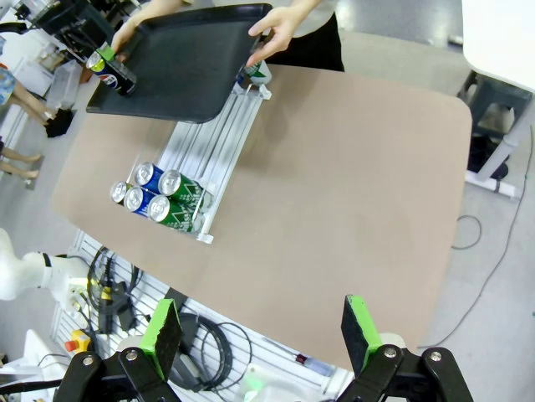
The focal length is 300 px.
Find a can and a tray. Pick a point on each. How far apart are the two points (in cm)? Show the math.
Can: at (175, 215), depth ≈ 55.6 cm
Tray: at (186, 60), depth ≈ 54.2 cm
Gap across the image ≈ 30.7 cm
Depth gap = 55.6 − 54.2 = 1.4 cm
Total distance = √(gap across the image² + depth gap²) = √(30.7² + 1.4²) = 30.7 cm
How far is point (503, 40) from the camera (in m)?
0.54
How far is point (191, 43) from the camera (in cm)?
55.9
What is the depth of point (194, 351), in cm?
73.7
